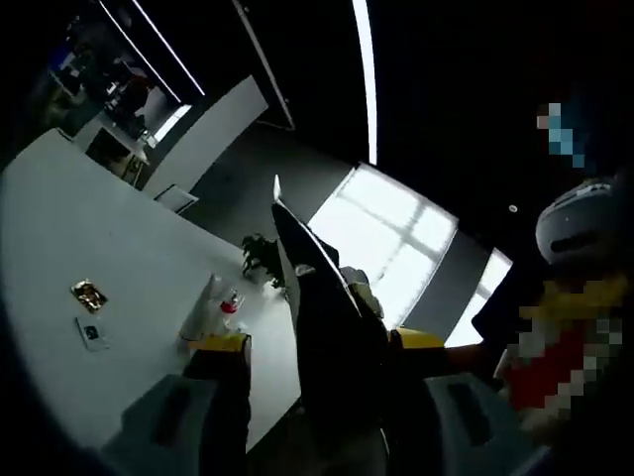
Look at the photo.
Which of pixel 222,124 and pixel 220,158 is at the greater distance from the camera?
=> Pixel 220,158 lies farther out.
Distance of pixel 445,342 from the lens? Roughly is fine.
=> I'd say 7 ft.
Distance to pixel 486,257 exceeds distance to pixel 178,369 by how much? Roughly is fine.
=> Pixel 486,257 is farther by 7 ft.
Is pixel 211,118 in excess of 4 ft from the lens?
=> Yes
please estimate depth for pixel 251,181
Roughly is fine.
=> Close to 11 ft.
